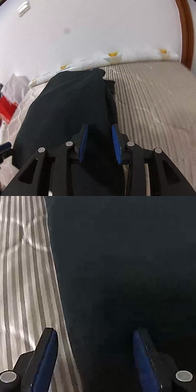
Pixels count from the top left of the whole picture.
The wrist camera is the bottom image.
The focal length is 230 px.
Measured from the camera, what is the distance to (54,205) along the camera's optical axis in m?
0.20

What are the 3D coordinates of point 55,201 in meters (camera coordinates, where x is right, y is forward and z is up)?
(-0.043, 0.207, 0.091)

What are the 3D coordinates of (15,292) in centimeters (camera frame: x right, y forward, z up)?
(-7.6, 19.8, 0.1)

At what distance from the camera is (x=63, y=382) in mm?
158

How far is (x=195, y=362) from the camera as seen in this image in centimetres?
13.5

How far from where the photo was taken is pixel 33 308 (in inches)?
7.53

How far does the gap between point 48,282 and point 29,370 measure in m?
0.13

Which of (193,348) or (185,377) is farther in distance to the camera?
(193,348)

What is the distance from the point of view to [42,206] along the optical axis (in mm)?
281

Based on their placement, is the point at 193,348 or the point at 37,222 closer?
the point at 193,348

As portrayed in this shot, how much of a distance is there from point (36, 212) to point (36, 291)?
0.415 ft

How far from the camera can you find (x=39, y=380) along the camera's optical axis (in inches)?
3.22

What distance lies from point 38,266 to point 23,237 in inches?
1.99

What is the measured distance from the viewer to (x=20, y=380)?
0.08 meters

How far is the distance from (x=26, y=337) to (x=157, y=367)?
12.0 centimetres

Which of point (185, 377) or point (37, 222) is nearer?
point (185, 377)

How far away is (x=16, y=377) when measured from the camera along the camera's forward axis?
7.7 cm
